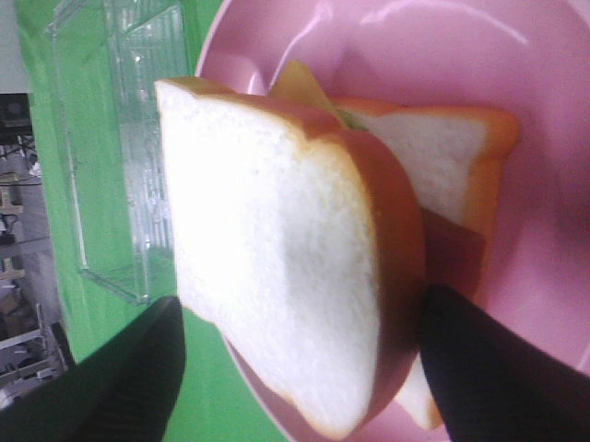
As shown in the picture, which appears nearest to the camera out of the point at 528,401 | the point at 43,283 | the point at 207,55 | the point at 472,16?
the point at 528,401

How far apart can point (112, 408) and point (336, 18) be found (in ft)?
0.509

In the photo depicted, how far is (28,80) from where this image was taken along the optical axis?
587mm

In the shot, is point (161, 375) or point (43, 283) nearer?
point (161, 375)

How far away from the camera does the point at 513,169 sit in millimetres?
141

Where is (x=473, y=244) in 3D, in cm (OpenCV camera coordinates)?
(5.2, 1.2, 13.4)

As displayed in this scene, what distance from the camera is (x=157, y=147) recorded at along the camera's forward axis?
1.091ft

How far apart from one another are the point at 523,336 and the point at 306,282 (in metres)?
0.075

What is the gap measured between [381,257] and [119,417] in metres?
0.064

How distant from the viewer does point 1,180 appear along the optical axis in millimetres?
3330

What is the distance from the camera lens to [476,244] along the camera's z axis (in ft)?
0.440

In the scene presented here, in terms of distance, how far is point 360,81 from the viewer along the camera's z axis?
0.179m

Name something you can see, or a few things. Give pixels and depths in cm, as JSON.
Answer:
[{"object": "top slice", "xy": [277, 259], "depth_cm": 14.0}]

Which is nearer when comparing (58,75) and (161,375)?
(161,375)

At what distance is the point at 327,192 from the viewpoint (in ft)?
0.386

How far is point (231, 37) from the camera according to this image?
201 mm

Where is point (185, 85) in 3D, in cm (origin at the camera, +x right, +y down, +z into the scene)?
(-4.2, -4.6, 17.7)

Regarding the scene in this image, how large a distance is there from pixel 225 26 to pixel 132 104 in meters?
0.183
